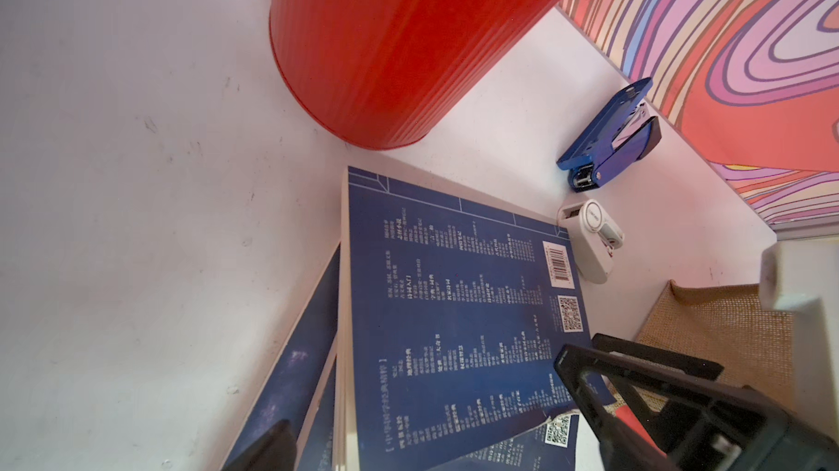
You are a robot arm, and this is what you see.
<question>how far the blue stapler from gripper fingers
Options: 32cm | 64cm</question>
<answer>32cm</answer>
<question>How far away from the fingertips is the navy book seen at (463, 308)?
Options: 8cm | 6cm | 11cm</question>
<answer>8cm</answer>
